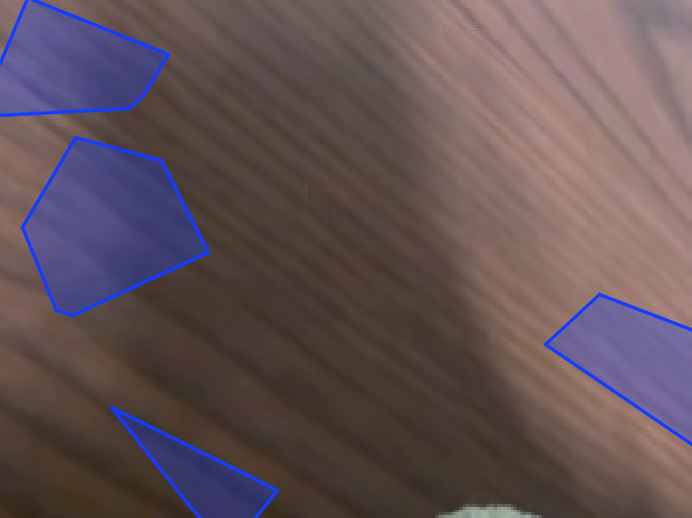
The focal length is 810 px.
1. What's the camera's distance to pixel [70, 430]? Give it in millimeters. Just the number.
155
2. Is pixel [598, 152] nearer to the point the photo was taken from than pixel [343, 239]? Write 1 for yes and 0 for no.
0
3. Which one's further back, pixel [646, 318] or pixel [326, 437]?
pixel [646, 318]
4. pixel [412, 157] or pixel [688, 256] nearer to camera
pixel [412, 157]
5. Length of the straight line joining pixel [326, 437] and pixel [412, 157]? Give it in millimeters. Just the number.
75
